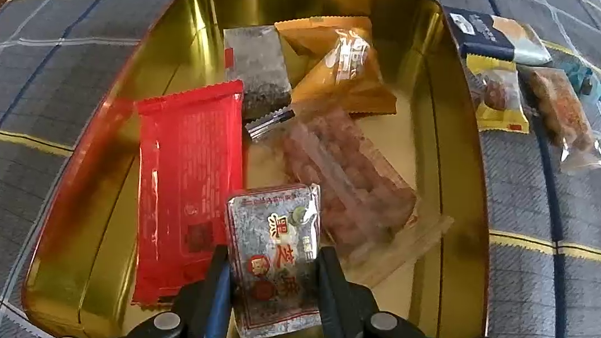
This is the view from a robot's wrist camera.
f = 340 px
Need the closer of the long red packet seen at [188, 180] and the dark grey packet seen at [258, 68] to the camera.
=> Should be the long red packet.
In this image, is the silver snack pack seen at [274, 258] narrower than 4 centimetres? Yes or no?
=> Yes
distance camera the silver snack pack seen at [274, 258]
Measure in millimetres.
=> 108 millimetres or so.
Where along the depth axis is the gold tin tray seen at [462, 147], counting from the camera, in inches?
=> About 6.0 inches from the camera.
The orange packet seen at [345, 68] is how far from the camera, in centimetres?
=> 18.8 centimetres.
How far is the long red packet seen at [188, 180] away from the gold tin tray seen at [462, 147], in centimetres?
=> roughly 13.5 centimetres
